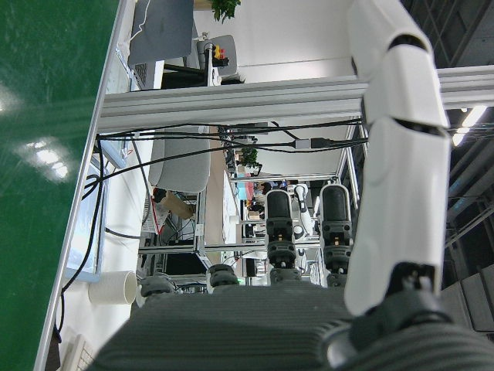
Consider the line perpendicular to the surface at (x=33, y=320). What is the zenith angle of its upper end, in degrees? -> 0
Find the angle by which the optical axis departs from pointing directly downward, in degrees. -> 89
